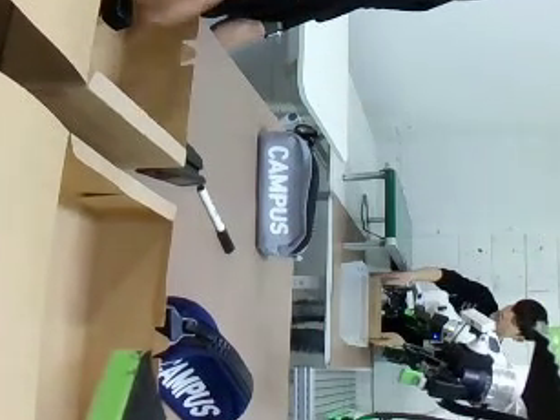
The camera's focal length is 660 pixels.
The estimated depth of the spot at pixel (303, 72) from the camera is 1.47m.
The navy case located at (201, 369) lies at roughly 0.76m from the camera.
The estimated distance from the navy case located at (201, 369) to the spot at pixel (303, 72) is 0.88m.
